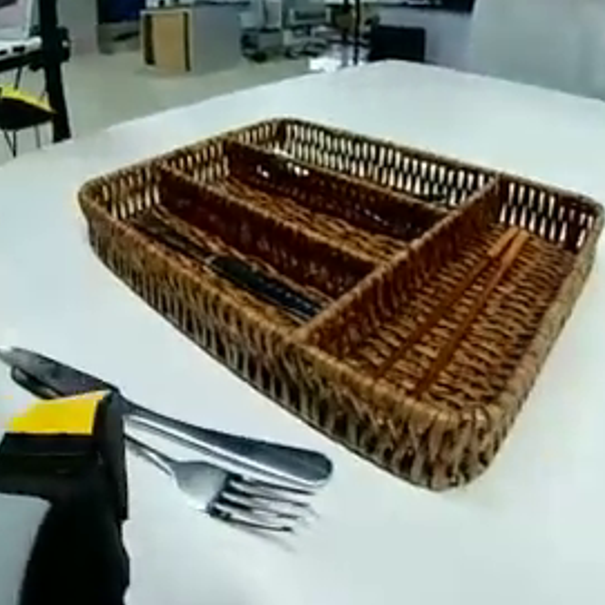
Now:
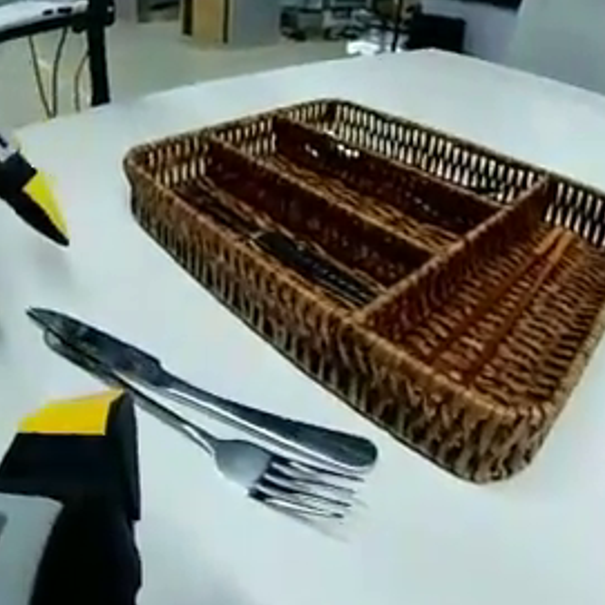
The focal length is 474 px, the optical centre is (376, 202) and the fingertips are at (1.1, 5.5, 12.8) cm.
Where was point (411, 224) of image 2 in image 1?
[364, 236]
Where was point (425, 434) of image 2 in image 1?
[377, 444]
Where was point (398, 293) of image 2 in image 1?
[342, 307]
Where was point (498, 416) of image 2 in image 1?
[441, 422]
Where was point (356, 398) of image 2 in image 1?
[308, 413]
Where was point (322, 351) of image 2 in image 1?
[271, 369]
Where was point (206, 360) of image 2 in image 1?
[164, 386]
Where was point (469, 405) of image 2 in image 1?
[411, 412]
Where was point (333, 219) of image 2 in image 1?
[280, 238]
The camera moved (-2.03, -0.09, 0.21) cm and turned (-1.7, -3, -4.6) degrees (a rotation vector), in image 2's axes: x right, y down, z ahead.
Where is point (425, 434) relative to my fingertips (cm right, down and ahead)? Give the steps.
Same point in image 1: (377, 444)
Lens distortion: too large to triangulate
Estimated depth: about 19.1 cm
Right of the camera: about 2.2 cm
Down from the camera: about 10.3 cm
From the fingertips = (right, down, depth) - fingertips = (2.2, 10.3, 19.1) - (1.1, 5.5, 12.8) = (1.1, 4.8, 6.3) cm
Would the fingertips close on that exact spot? no
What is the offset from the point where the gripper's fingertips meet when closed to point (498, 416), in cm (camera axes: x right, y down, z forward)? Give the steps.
Same point in image 1: (441, 422)
Lens distortion: too large to triangulate
Estimated depth: about 16.2 cm
Right of the camera: about 4.6 cm
Down from the camera: about 8.1 cm
From the fingertips = (right, down, depth) - fingertips = (4.6, 8.1, 16.2) - (1.1, 5.5, 12.8) = (3.5, 2.6, 3.4) cm
Would the fingertips close on that exact spot? no
